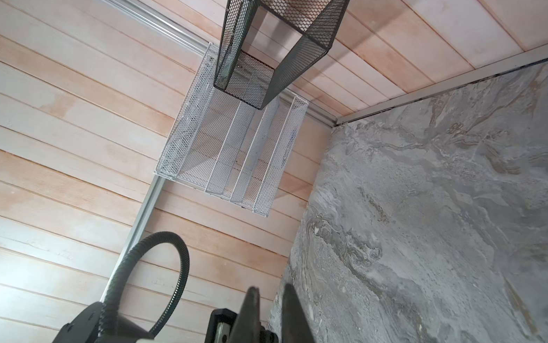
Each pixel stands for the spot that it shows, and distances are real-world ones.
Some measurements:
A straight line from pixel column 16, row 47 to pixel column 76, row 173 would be 315 mm long.
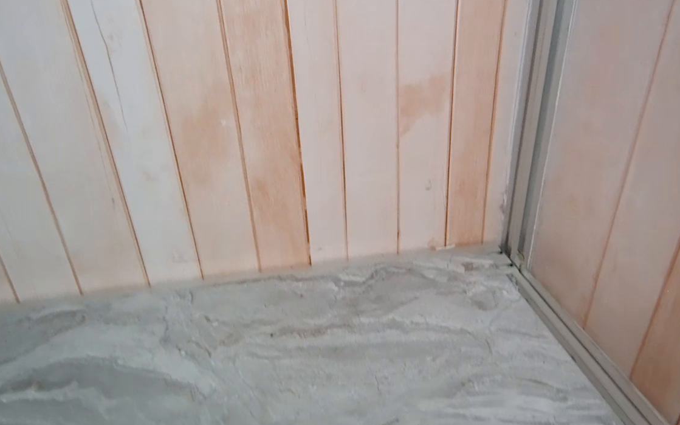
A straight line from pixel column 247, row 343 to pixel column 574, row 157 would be 373 mm long.
